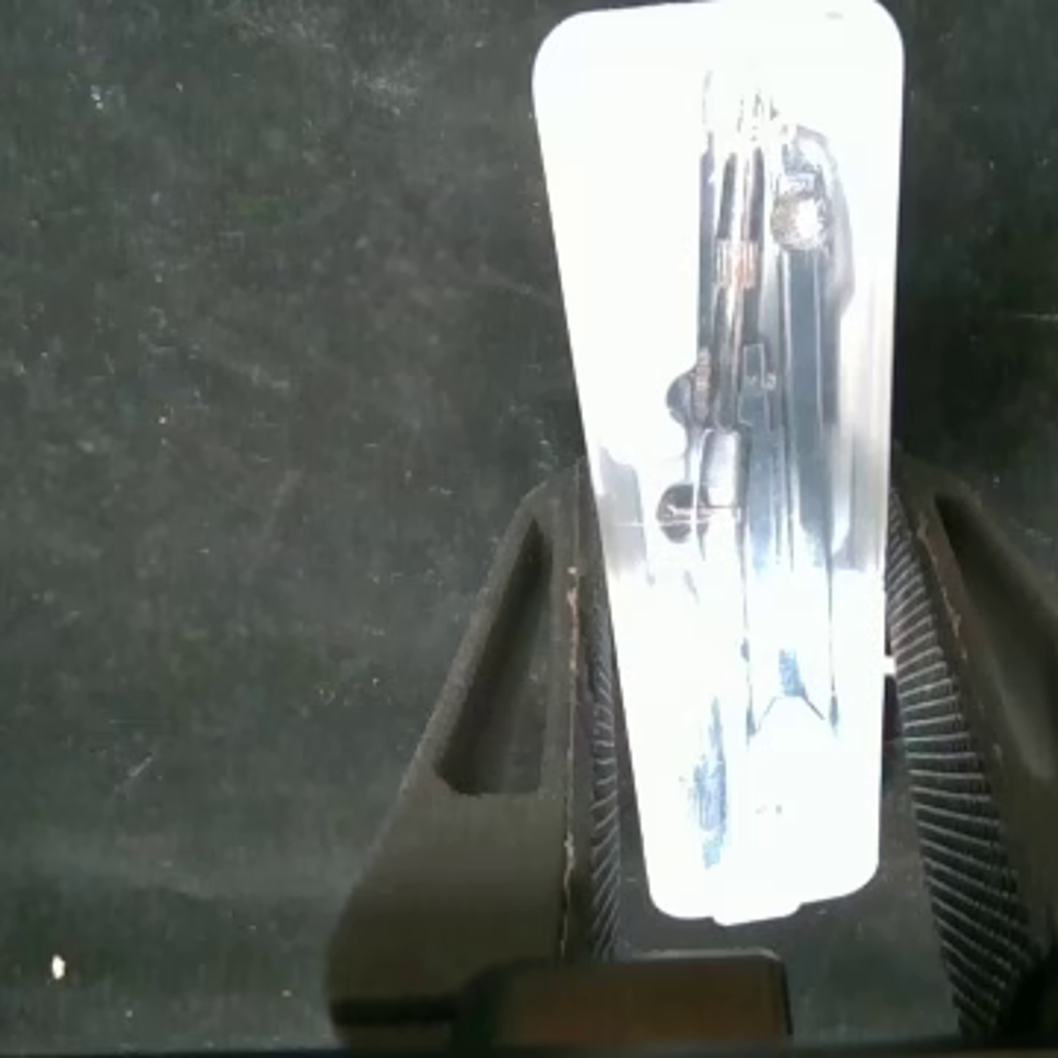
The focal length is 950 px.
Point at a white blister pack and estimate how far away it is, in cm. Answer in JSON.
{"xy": [715, 104], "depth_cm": 9.3}
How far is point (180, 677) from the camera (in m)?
0.13
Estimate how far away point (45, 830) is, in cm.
14.2
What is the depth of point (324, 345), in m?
0.11
